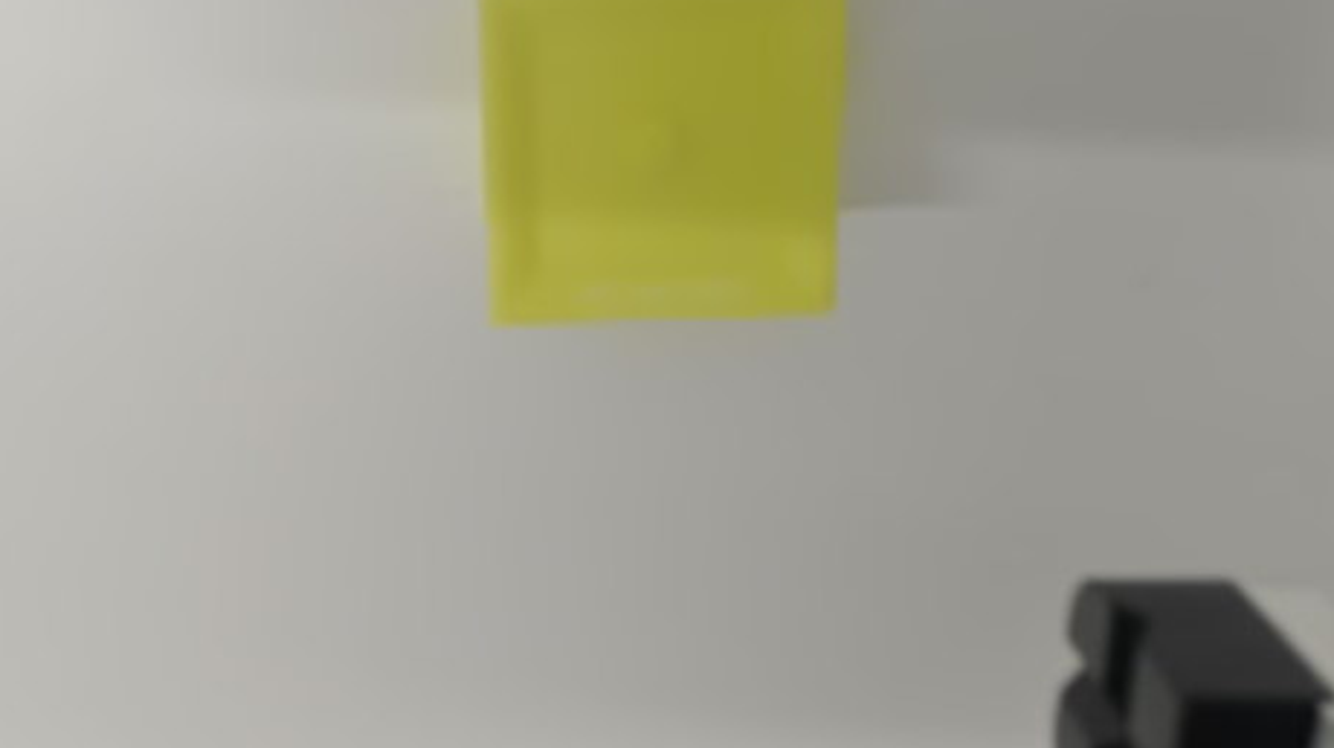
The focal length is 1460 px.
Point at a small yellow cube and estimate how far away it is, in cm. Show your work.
Position in the image: (662, 73)
Endpoints: (485, 131), (839, 131)
Apparent span = 839 − 485 = 354 px
Physical span ≈ 5.4 cm
Distance from the camera = focal length × physical span ÷ apparent span = 1460 × 5.4 ÷ 354 = 22.3 cm
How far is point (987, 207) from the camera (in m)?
0.28
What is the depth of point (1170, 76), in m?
0.27
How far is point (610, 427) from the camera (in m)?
0.29
